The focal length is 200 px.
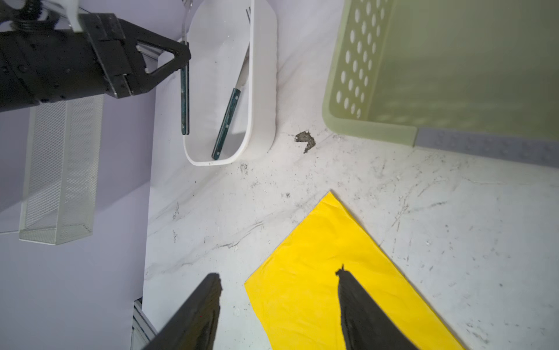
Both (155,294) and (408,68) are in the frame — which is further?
(155,294)

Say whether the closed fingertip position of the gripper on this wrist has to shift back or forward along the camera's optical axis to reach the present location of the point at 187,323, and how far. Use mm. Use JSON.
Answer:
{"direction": "back", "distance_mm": 30}

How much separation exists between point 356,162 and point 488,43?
0.132 m

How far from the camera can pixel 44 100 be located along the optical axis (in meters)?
0.181

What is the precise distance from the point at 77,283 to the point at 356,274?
0.687 metres

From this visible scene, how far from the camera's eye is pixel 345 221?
0.216 meters

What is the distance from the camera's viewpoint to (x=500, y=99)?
5.90 inches

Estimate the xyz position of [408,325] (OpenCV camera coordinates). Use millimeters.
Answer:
(120, 132, 177)

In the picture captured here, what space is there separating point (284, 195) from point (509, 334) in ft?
0.722

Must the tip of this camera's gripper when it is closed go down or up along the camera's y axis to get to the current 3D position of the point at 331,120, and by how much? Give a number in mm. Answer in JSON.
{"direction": "up", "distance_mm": 85}

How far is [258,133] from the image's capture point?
0.244m

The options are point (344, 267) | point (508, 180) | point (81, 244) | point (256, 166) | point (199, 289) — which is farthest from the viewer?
point (81, 244)

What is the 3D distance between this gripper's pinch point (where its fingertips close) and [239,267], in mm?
256

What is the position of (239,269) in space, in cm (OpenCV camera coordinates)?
(-6.0, 15.3, 32.2)

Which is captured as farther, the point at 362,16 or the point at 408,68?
the point at 408,68

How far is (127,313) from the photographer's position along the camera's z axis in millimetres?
598

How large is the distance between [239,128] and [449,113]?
27.2 centimetres

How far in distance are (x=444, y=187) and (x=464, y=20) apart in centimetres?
13.2

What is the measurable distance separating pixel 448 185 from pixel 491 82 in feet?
0.264

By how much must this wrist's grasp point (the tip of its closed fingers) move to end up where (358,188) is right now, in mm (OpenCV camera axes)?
(91, -31, 119)

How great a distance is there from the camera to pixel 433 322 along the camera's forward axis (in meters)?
0.167

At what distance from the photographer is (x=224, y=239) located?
35.2cm

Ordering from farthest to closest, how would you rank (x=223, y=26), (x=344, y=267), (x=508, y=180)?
1. (x=223, y=26)
2. (x=344, y=267)
3. (x=508, y=180)

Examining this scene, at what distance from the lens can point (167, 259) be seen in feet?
1.588

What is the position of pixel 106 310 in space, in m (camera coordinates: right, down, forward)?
(-0.480, 0.376, 0.557)

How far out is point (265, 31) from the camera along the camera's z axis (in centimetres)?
25.5

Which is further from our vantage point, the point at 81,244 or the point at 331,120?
the point at 81,244
